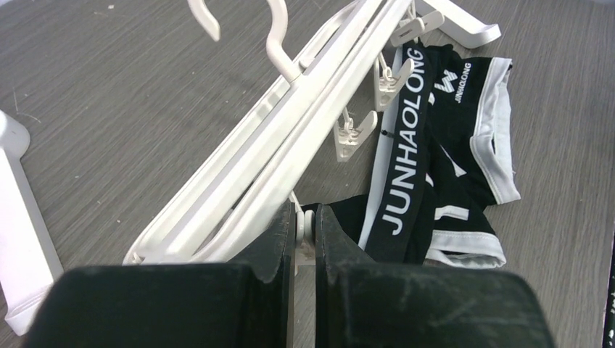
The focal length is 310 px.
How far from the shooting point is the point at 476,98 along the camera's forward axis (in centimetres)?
33.4

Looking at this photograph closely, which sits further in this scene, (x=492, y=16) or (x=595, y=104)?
(x=492, y=16)

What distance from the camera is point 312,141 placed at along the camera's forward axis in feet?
0.51

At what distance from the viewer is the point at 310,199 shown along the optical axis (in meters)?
0.28

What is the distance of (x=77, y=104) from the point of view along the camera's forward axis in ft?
1.03

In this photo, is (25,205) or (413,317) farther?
(25,205)

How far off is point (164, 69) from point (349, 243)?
331 millimetres

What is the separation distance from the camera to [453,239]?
246mm

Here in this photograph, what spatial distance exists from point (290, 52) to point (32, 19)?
1.022 ft

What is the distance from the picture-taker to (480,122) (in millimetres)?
321

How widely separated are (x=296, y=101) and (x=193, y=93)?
20.3cm

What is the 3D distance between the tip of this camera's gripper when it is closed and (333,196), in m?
0.13

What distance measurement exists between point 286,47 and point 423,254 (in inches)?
10.77

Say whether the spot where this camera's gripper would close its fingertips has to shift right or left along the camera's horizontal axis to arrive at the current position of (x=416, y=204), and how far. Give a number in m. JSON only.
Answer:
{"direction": "right", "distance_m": 0.086}

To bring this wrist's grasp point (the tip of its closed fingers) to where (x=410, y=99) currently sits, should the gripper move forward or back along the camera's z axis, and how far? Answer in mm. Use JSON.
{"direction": "forward", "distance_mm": 130}

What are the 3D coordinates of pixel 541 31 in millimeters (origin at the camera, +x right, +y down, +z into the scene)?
(307, -189, 406)

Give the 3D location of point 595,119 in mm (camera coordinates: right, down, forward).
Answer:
(314, -61, 338)

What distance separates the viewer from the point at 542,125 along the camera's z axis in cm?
33.0

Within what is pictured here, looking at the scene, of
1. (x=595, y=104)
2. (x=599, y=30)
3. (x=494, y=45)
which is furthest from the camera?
(x=599, y=30)

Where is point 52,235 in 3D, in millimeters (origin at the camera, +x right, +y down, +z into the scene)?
(-207, 49, 251)

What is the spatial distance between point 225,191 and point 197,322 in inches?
4.55

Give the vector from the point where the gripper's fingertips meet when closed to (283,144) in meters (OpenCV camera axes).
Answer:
(-0.009, -0.033, 0.007)

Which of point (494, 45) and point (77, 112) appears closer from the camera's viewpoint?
point (77, 112)

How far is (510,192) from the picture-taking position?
26.9 centimetres

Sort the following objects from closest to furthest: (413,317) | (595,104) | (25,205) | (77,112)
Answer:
1. (413,317)
2. (25,205)
3. (77,112)
4. (595,104)

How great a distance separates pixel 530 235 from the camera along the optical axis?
27.1 centimetres

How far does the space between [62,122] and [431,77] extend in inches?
14.04
